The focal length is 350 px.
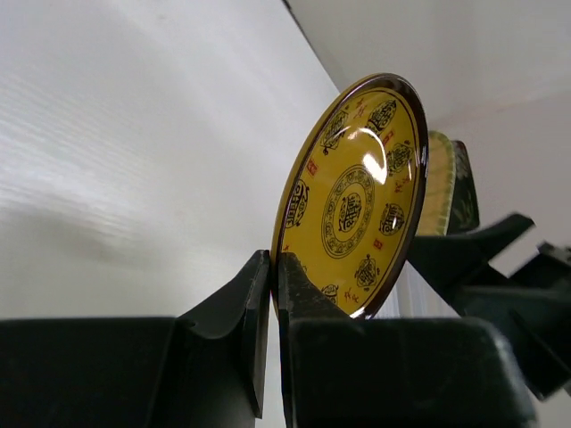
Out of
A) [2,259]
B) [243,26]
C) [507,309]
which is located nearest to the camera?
[2,259]

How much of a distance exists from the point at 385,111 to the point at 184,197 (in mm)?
166

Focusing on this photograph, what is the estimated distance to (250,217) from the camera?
0.351 m

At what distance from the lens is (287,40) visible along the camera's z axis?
1.720 ft

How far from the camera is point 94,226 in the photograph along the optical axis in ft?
0.663

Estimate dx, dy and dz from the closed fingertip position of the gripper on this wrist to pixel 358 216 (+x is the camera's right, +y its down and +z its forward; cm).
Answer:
(4.6, -1.8, 4.9)

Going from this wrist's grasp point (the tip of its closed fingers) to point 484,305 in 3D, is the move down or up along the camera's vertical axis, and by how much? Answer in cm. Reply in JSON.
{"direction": "down", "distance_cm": 3.5}

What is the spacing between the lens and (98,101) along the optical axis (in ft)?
0.716

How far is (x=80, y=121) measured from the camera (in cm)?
20.5

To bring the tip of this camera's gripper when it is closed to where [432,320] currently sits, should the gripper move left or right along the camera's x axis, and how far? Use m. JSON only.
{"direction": "right", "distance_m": 0.020}

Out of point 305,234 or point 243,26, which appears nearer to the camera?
point 305,234

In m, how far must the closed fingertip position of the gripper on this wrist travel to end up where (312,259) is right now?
0.034

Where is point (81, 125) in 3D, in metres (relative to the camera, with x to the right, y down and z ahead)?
(-0.122, -0.056, 0.205)

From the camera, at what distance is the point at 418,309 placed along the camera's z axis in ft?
2.820

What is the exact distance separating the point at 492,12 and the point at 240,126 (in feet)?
1.818

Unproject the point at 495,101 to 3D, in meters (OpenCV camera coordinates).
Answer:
(0.521, -0.296, 0.867)

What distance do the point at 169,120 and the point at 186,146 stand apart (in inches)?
0.95

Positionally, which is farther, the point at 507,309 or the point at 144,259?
the point at 144,259

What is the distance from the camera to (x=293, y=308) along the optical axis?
84 millimetres

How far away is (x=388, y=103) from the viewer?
0.584ft

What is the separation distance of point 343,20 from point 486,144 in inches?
20.15

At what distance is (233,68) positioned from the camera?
0.371m

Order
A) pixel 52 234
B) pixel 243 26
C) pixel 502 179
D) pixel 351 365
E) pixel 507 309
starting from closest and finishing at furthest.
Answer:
1. pixel 351 365
2. pixel 52 234
3. pixel 507 309
4. pixel 243 26
5. pixel 502 179

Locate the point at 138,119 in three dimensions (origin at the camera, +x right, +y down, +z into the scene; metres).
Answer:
(-0.105, -0.070, 0.245)

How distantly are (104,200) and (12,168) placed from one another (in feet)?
0.164

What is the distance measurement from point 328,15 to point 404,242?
0.524m

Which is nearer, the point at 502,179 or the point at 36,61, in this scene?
the point at 36,61
